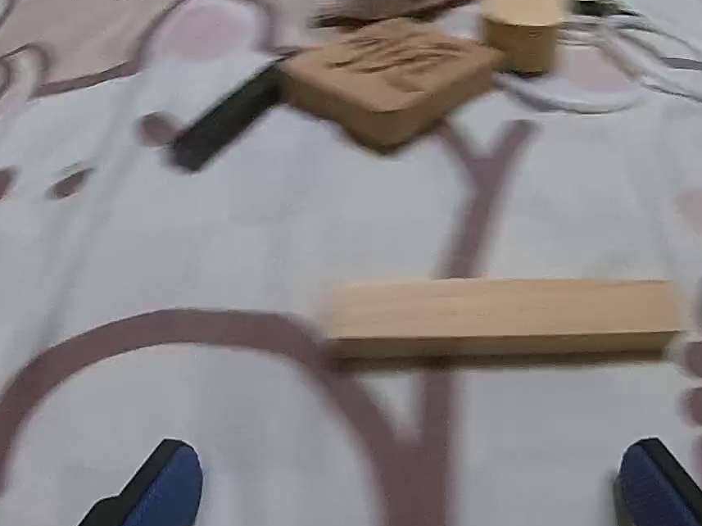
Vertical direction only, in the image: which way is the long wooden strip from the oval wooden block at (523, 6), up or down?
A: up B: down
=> B
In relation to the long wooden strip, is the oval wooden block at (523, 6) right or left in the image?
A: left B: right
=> B
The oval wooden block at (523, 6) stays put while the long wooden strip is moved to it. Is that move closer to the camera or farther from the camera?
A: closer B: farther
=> B
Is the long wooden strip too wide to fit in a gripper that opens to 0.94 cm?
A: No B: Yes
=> B
